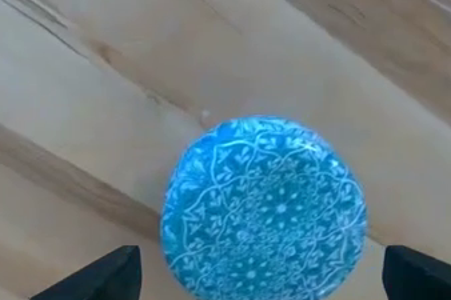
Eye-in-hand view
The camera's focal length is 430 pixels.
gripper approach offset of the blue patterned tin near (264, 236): 1.8 centimetres
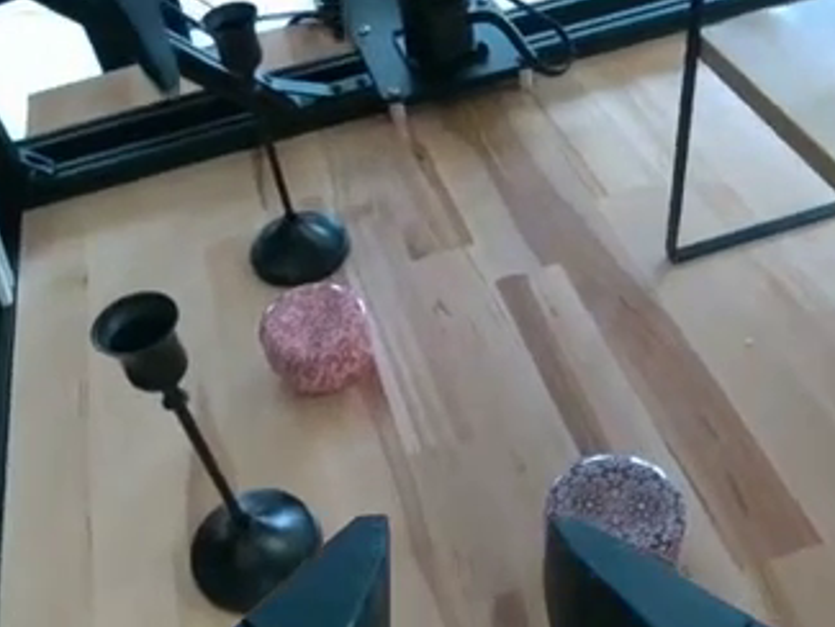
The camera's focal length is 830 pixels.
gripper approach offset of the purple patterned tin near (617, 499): 24.4 centimetres
